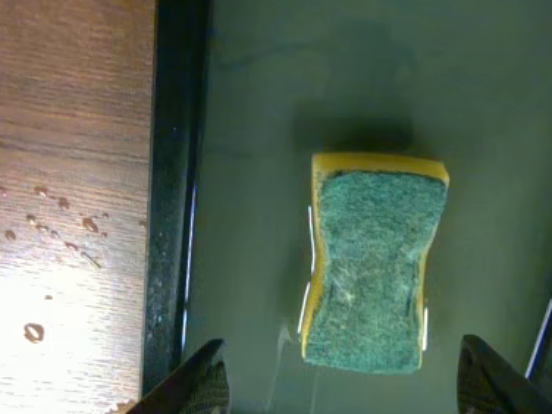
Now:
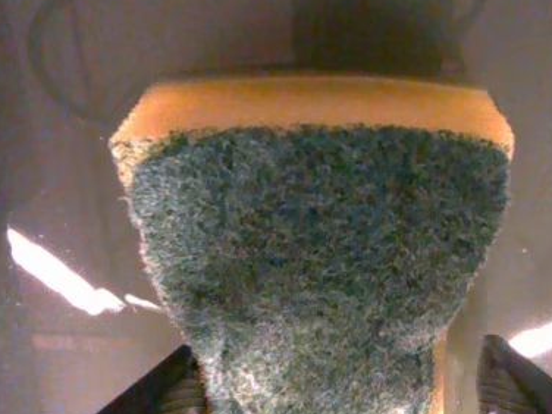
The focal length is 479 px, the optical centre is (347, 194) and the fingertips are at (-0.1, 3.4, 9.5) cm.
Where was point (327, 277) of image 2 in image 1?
[383, 222]
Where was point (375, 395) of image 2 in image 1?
[395, 277]
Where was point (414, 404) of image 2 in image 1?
[411, 287]
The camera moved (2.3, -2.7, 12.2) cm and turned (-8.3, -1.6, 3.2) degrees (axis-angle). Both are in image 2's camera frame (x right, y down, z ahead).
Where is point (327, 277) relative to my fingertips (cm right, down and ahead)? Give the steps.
Same point in image 1: (383, 222)
Lens distortion: small
Corrected for the turn = (383, 222) rotated by (8.3, 1.6, -3.2) degrees = (396, 150)
Parallax in y = 150 - 277 = -127 px
Pixels from centre = 150 - 194 = -44 px
Depth = (focal length * move down - pixels from centre * move ahead) / parallax = (479 * (-2.7) - (-44) * 12.2) / (-127) = (-1293.3 - (-536.8)) / (-127) = -756.5 / (-127) = 6.0 cm
Right of the camera = (x - centre x) * depth / focal length = (327 - 347) * 6.0 / 479 = -0.3 cm
Down from the camera = (y - centre y) * depth / focal length = (277 - 194) * 6.0 / 479 = 1.0 cm
Offset = (right, down, depth) - fingertips = (-0.3, 1.0, 6.0) - (-0.1, 3.4, 9.5) = (-0.2, -2.4, -3.5) cm
Would the fingertips close on that exact spot? no
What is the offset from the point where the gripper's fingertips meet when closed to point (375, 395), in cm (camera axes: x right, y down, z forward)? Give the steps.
Same point in image 1: (395, 277)
Lens distortion: small
Corrected for the turn = (395, 277) rotated by (8.3, 1.6, -3.2) degrees = (410, 204)
Parallax in y = 204 - 395 = -191 px
Pixels from centre = 204 - 194 = 10 px
Depth = (focal length * move down - pixels from centre * move ahead) / parallax = (479 * (-2.7) - 10 * 12.2) / (-191) = (-1293.3 - 122) / (-191) = -1415.3 / (-191) = 7.4 cm
Right of the camera = (x - centre x) * depth / focal length = (375 - 347) * 7.4 / 479 = 0.4 cm
Down from the camera = (y - centre y) * depth / focal length = (395 - 194) * 7.4 / 479 = 3.1 cm
Offset = (right, down, depth) - fingertips = (0.4, 3.1, 7.4) - (-0.1, 3.4, 9.5) = (0.5, -0.3, -2.1) cm
Would the fingertips close on that exact spot? maybe
